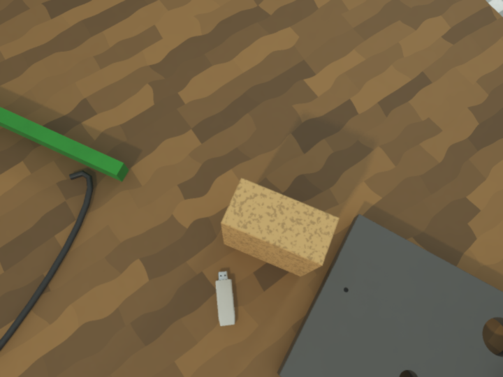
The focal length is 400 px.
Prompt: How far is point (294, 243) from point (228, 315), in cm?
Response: 10.7 centimetres

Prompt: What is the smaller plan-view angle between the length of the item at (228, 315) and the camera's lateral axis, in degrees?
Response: 83°

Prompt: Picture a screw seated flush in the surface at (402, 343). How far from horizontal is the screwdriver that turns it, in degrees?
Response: 90°

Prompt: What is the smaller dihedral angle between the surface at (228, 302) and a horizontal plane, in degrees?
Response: 0°

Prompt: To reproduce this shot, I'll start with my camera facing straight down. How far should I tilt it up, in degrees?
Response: 17°

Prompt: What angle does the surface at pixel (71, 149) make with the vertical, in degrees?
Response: 89°

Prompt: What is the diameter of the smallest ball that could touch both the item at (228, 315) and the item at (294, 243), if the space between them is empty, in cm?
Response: 2.1 centimetres

